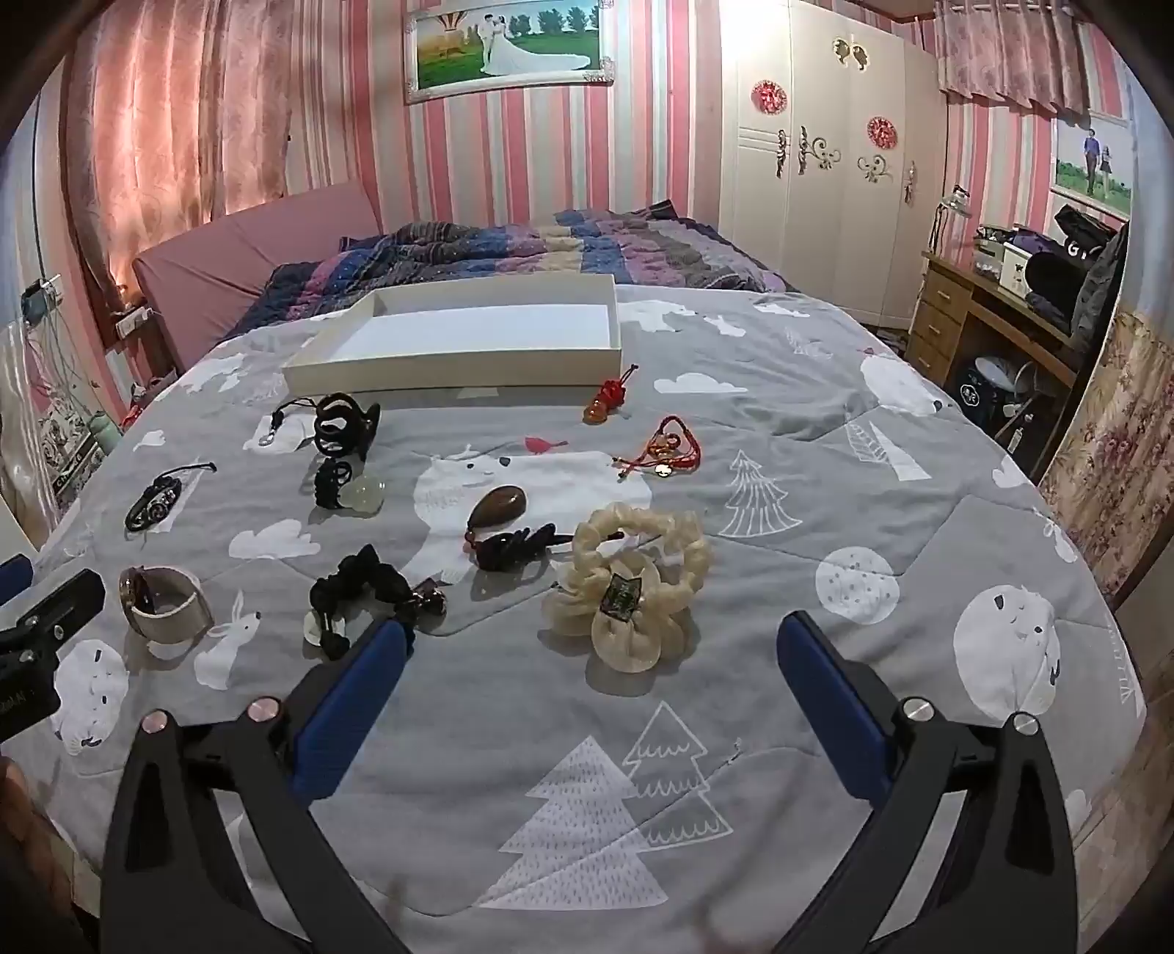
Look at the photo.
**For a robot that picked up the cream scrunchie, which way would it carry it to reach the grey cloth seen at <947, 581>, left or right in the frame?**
Right

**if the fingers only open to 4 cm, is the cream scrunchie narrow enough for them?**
Nope

